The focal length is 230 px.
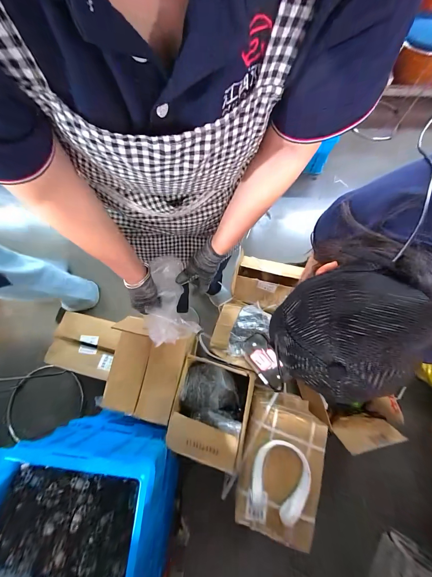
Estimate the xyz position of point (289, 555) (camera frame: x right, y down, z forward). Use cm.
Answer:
(28.8, 104.7, 88.6)

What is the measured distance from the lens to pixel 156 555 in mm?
684

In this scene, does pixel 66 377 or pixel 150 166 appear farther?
pixel 66 377

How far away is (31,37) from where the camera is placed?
0.440 ft

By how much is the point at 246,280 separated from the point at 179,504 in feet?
3.18

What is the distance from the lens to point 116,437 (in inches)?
27.54

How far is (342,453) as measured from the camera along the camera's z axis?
1047mm

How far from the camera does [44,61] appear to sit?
0.14 m

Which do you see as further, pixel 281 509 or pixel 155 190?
pixel 281 509

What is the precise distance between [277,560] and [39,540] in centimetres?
89.1

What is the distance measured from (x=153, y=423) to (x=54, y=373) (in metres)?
0.75

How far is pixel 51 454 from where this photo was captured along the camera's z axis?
58.8 cm

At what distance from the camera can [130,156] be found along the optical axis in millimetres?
205

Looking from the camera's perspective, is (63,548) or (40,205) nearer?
(40,205)

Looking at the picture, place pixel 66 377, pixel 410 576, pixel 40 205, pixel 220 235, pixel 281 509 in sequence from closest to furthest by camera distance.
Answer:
pixel 40 205 < pixel 220 235 < pixel 281 509 < pixel 410 576 < pixel 66 377

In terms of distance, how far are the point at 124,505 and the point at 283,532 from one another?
0.47 meters

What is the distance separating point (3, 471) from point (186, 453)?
443 millimetres

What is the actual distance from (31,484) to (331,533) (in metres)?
1.10

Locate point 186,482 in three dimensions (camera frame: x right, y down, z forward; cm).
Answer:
(-12.8, 83.3, 97.1)

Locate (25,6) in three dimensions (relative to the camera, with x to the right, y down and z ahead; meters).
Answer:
(-0.105, -0.154, 0.124)

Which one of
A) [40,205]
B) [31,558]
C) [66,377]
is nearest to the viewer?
[40,205]

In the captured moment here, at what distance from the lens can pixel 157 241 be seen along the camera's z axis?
1.770ft

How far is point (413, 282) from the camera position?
236mm
